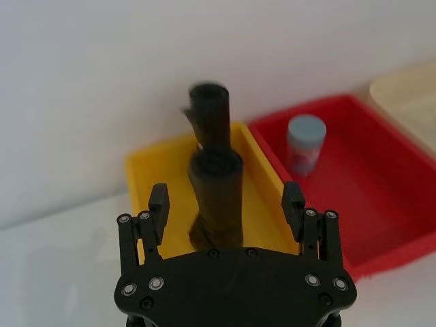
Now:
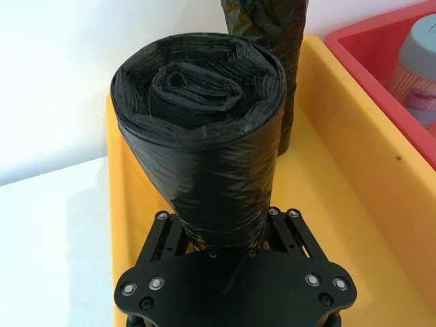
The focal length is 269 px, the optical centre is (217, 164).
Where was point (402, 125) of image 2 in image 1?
[282, 177]
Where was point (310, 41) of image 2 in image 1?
[240, 127]
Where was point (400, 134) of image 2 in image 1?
[280, 183]
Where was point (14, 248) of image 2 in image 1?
[58, 259]
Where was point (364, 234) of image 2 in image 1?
[272, 237]
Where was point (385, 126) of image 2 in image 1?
[274, 178]
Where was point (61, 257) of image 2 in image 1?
[91, 263]
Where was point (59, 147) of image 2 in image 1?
[85, 192]
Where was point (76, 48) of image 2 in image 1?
[109, 138]
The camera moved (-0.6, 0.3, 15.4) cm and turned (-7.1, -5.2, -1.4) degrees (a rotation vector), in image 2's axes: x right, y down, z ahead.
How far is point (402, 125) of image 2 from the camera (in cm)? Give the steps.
Same point in image 1: (282, 177)
Lens distortion: small
With the camera's turn undone = (282, 177) rotated by (7.1, 5.2, 1.4) degrees = (309, 145)
Parallax in x = 309 - 402 = -93 px
Pixels from centre = 309 - 217 = 92 px
Depth = (focal length * move right - pixels from centre * move ahead) / parallax = (269 * (-0.6) - 92 * 15.4) / (-93) = (-161.4 - 1416.8) / (-93) = -1578.2 / (-93) = 17.0 cm
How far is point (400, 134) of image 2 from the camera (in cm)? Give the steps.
Same point in image 1: (280, 183)
Lens distortion: small
With the camera's turn undone = (280, 183) rotated by (7.1, 5.2, 1.4) degrees = (306, 152)
Parallax in x = 306 - 400 = -94 px
Pixels from centre = 306 - 217 = 89 px
Depth = (focal length * move right - pixels from centre * move ahead) / parallax = (269 * (-0.6) - 89 * 15.4) / (-94) = (-161.4 - 1370.6) / (-94) = -1532 / (-94) = 16.3 cm
